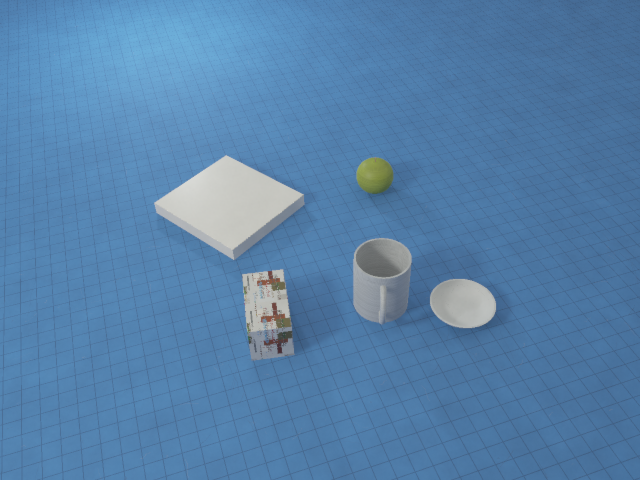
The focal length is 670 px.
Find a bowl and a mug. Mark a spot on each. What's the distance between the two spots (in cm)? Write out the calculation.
Bowl: at (462, 303), depth ≈ 109.7 cm
Mug: at (381, 289), depth ≈ 101.0 cm
Gap across the image ≈ 14.5 cm
Depth gap = 109.7 − 101.0 = 8.7 cm
Distance = √(gap across the image² + depth gap²) = √(14.5² + 8.7²) = 16.9 cm
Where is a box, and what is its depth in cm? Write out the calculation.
Position in the image: (267, 315)
Opposite edges: (262, 272), (272, 357)
Apparent size = √((272 − 262)² + (357 − 272)²) = 86 px
True size ≈ 13.7 cm
Distance = focal length × true size ÷ apparent size = 670 × 13.7 ÷ 86 = 106.7 cm
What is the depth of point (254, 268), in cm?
117.6
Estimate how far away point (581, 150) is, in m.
1.403
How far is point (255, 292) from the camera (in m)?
1.038
